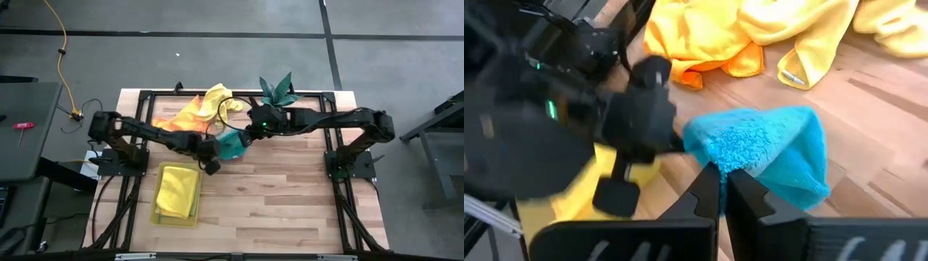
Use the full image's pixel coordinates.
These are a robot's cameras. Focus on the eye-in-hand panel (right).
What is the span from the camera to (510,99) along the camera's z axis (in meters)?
0.126

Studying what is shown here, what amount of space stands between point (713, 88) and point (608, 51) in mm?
272

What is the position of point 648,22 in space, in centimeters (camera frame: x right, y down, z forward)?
(-10.3, -21.5, 46.5)

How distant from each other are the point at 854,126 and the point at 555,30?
1.713ft

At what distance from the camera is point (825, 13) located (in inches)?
11.27

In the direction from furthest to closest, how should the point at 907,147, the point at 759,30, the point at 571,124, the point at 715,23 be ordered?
1. the point at 715,23
2. the point at 759,30
3. the point at 907,147
4. the point at 571,124

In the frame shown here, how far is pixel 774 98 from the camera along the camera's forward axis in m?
0.331

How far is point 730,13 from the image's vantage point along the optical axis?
1.252ft

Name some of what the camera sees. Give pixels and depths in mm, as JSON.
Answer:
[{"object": "teal towel", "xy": [731, 161], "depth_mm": 100}]

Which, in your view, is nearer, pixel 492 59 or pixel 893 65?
pixel 492 59

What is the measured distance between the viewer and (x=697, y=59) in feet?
1.250

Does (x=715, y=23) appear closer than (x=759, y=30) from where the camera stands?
No

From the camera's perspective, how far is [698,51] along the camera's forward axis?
1.257ft

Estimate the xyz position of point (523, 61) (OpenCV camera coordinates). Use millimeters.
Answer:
(-96, -37, 126)

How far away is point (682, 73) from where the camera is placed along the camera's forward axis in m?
0.364

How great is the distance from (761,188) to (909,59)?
314 millimetres

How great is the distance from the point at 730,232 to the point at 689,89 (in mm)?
338

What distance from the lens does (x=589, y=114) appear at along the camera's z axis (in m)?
0.154
